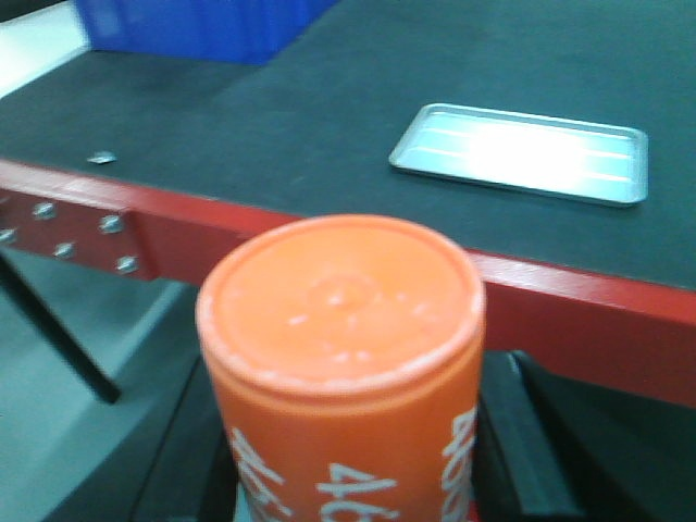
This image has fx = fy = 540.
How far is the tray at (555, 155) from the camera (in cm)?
52.2
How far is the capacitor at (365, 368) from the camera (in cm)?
7.7
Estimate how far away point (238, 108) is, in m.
0.671
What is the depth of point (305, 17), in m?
0.841
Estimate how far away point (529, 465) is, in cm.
7.9
